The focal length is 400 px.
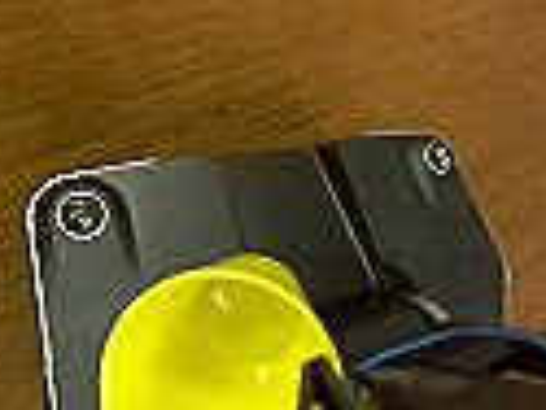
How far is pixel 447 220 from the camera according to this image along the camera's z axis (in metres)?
0.633

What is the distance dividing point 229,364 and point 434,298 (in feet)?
1.524

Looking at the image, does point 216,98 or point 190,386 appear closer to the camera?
point 190,386

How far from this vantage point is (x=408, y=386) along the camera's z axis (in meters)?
0.143

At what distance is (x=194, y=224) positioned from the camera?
1.579 feet

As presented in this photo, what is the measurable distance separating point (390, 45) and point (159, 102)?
0.571 meters

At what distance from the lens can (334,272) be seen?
559 millimetres

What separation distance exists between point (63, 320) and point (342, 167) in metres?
0.416

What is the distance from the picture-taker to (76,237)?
1.401 feet

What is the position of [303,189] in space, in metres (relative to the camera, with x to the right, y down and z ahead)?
(0.047, -0.024, 0.611)

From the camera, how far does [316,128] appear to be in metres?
0.731

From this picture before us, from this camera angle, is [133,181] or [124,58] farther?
[124,58]

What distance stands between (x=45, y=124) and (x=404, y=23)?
2.814 feet

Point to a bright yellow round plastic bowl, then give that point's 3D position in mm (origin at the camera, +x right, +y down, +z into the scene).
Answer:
(216, 342), at (-27, 65, 187)

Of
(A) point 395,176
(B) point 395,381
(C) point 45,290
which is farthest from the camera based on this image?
(A) point 395,176

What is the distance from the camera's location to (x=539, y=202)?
1111mm

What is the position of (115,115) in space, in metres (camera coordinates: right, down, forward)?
(-0.347, -0.198, 0.863)

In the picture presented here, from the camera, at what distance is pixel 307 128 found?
0.738 metres
